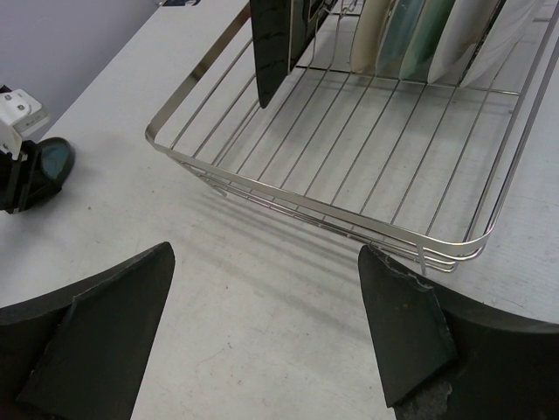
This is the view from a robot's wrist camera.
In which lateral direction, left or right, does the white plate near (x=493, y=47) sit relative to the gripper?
right
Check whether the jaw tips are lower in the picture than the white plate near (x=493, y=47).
yes
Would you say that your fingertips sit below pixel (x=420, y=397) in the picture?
no
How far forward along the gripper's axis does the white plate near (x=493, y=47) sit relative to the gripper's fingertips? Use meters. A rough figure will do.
0.19 m
